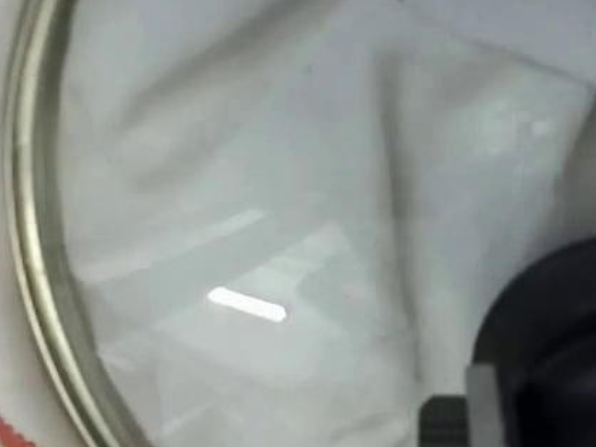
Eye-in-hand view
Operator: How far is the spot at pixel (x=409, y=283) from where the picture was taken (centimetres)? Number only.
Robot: 20.5
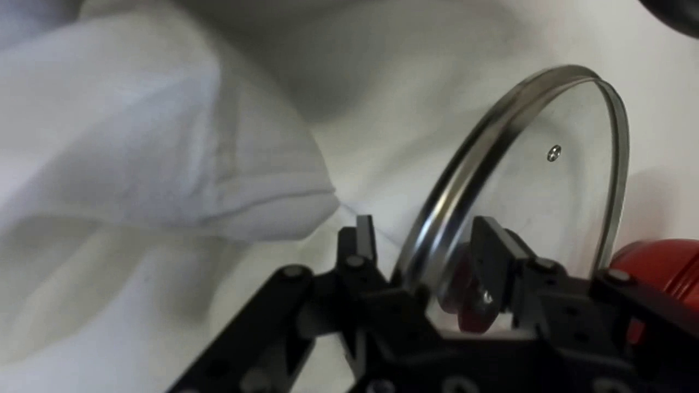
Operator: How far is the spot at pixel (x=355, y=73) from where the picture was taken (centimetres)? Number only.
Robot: 18.0
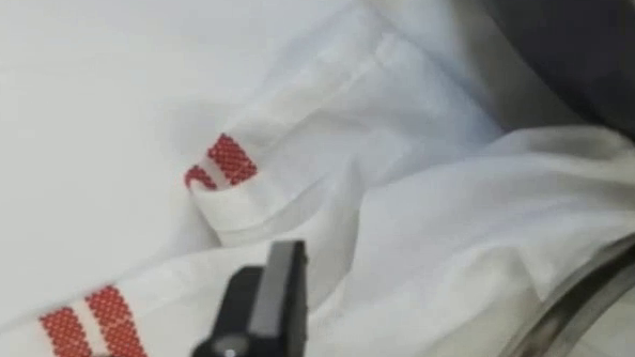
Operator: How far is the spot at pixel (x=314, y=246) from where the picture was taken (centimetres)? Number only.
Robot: 22.9
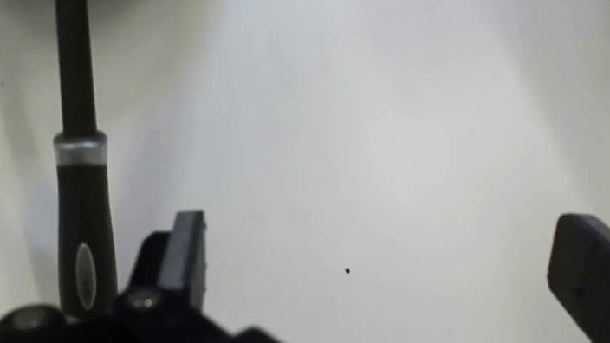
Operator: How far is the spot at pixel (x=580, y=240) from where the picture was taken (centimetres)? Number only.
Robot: 15.4
